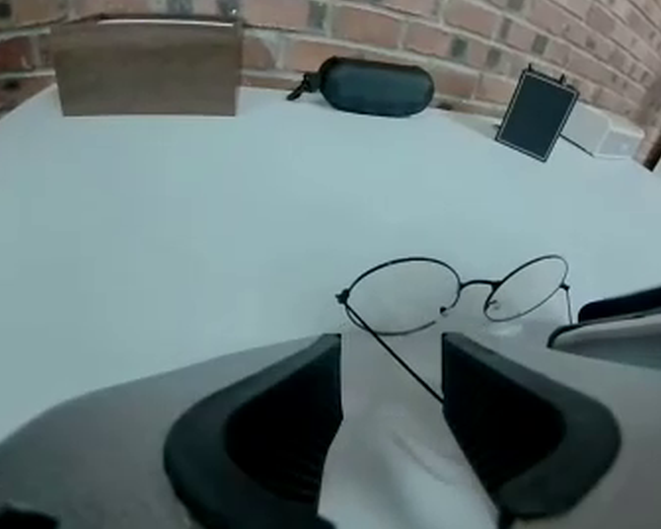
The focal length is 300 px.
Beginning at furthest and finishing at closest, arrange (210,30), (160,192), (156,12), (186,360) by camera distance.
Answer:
(156,12) > (210,30) > (160,192) > (186,360)

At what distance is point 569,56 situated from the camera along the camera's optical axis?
406 mm

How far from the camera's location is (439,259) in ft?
0.658

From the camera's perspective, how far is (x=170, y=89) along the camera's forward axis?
10.39 inches

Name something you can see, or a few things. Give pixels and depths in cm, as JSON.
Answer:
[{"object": "small black box", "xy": [533, 111], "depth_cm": 31.3}, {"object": "brown box", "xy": [146, 68], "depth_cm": 24.1}, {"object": "dark oblong case", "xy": [371, 87], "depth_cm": 32.7}]

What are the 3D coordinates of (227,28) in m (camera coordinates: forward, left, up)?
(0.233, 0.113, 0.221)

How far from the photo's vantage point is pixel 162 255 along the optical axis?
0.174 meters

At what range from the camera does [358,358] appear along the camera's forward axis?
0.495 feet

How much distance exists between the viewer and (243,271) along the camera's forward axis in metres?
0.176

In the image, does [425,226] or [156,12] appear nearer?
[425,226]

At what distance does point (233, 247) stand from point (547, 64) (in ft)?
2.235

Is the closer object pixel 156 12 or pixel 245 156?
pixel 245 156

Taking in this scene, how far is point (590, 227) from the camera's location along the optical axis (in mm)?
252

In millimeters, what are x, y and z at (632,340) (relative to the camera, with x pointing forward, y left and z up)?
(75, -102, -34)

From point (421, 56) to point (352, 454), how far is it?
50.8 cm

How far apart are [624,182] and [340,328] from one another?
58.5 centimetres

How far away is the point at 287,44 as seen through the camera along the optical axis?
346mm

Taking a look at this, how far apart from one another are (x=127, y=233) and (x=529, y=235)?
0.311 m
